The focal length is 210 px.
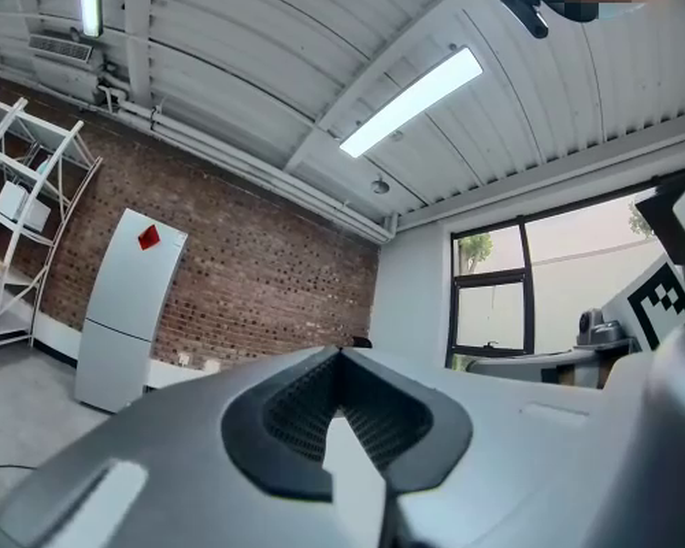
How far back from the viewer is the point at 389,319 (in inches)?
110.29

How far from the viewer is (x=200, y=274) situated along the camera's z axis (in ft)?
5.931

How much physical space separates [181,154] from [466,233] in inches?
141.15

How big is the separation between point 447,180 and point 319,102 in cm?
160.8

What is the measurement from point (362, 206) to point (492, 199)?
173.6 cm

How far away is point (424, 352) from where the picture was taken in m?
2.295

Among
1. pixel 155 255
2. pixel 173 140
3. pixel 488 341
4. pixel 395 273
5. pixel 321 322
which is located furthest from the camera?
pixel 395 273

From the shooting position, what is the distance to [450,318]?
2.348m

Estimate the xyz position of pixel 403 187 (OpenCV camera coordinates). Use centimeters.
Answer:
(76.5, -106.3, 236.0)

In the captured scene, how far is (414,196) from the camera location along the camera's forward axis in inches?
98.30

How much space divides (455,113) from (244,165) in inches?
81.52

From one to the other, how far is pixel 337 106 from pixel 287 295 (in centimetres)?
196.7

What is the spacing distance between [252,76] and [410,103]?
1.330m

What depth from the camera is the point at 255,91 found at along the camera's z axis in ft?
4.188

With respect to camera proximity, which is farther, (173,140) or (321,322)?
(321,322)

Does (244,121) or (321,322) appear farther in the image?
(321,322)

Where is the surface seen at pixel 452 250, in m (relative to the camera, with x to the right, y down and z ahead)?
(1.468, -0.292, 2.563)

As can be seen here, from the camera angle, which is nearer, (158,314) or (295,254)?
(158,314)

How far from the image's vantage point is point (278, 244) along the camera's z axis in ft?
7.642

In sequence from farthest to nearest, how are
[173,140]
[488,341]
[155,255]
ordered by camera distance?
[488,341] → [173,140] → [155,255]

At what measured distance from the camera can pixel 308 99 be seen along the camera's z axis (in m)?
1.392

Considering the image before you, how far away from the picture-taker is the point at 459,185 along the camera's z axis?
2109mm

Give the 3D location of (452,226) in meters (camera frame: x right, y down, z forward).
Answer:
(1.437, -0.585, 2.462)
